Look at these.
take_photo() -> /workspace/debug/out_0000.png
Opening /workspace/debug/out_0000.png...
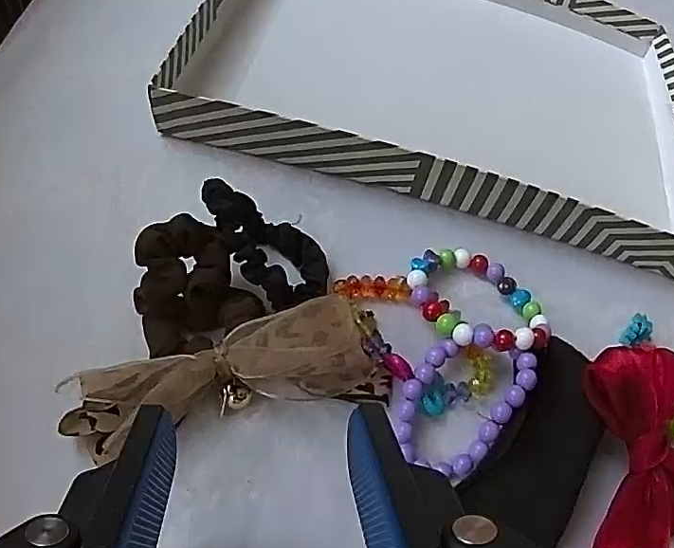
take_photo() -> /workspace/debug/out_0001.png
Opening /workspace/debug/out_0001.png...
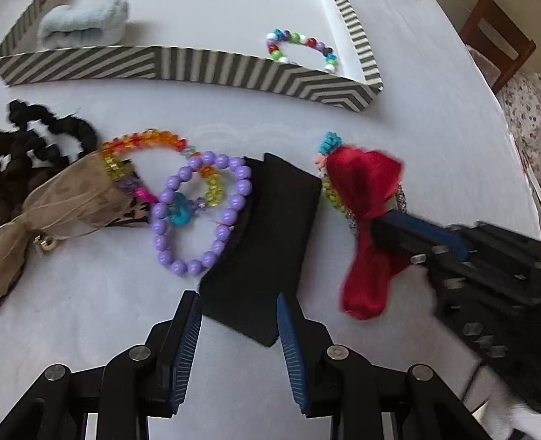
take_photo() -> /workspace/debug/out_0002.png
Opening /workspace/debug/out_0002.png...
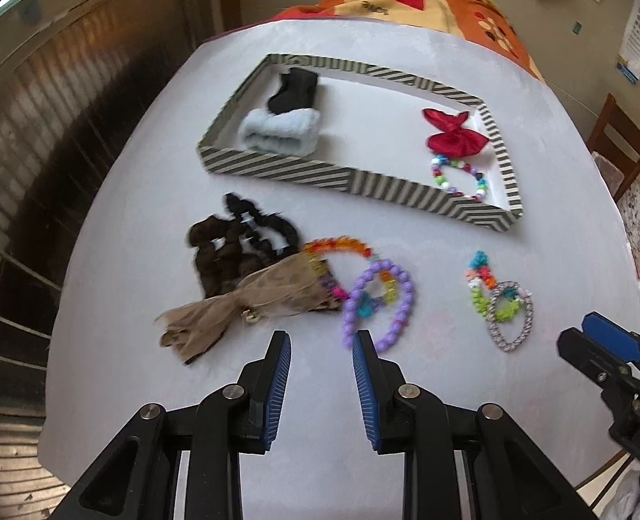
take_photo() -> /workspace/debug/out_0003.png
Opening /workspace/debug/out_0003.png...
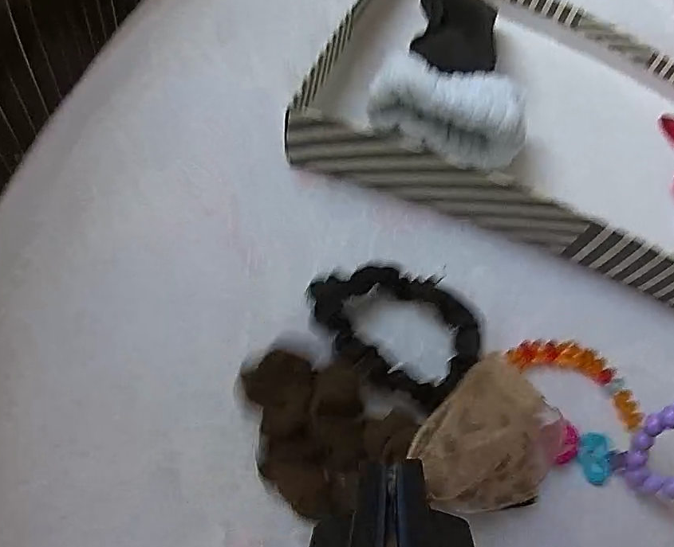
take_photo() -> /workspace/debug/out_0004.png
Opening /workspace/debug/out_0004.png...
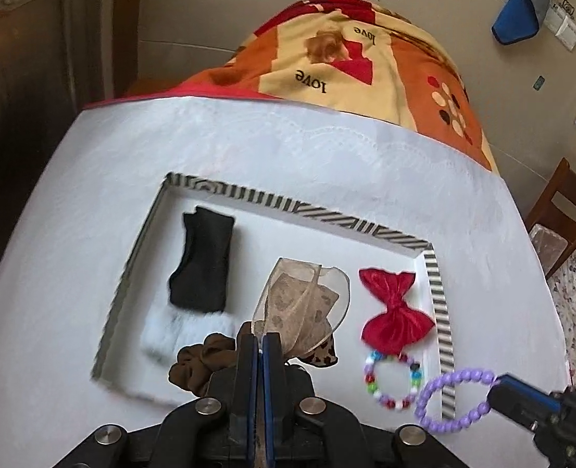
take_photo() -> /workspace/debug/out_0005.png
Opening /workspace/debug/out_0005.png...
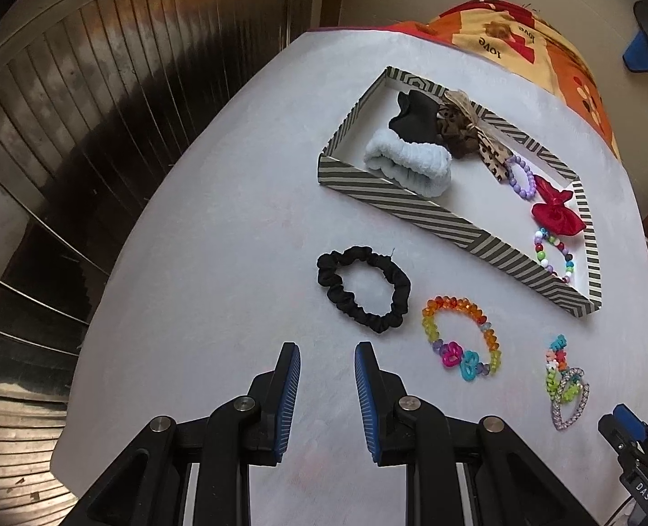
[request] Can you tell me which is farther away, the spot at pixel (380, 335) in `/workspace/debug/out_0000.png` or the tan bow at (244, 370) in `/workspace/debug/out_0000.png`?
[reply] spot at pixel (380, 335) in `/workspace/debug/out_0000.png`
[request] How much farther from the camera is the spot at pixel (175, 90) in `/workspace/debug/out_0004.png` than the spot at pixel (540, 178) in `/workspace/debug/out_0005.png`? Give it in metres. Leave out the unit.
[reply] 0.110
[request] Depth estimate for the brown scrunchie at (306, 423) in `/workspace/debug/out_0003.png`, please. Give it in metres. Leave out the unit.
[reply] 0.168
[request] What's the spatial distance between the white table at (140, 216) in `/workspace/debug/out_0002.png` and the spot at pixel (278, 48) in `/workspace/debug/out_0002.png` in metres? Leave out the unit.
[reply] 0.351
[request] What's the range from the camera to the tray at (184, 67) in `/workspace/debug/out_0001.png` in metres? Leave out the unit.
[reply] 0.182
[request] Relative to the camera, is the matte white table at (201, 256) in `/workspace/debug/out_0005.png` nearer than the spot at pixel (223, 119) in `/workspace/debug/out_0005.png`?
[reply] Yes
